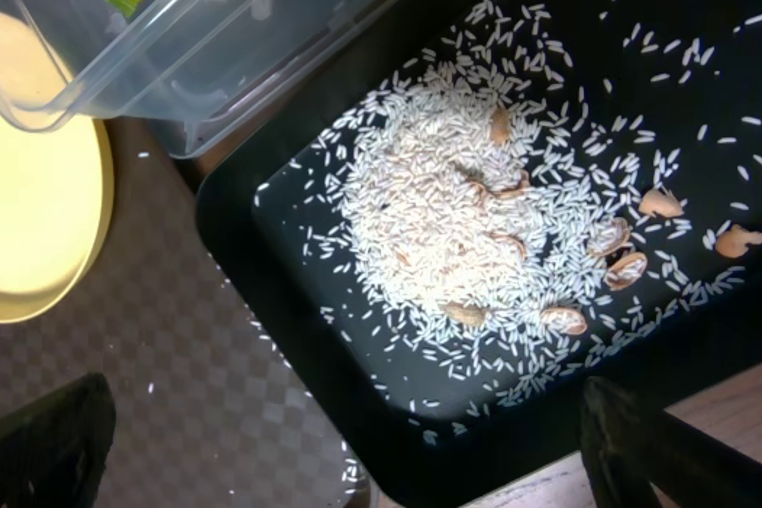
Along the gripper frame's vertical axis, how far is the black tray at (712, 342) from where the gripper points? 0.042 m down
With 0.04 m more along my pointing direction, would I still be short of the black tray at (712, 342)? yes
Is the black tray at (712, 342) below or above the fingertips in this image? above
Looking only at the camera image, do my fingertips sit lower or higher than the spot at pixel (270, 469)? higher
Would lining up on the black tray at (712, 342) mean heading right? yes
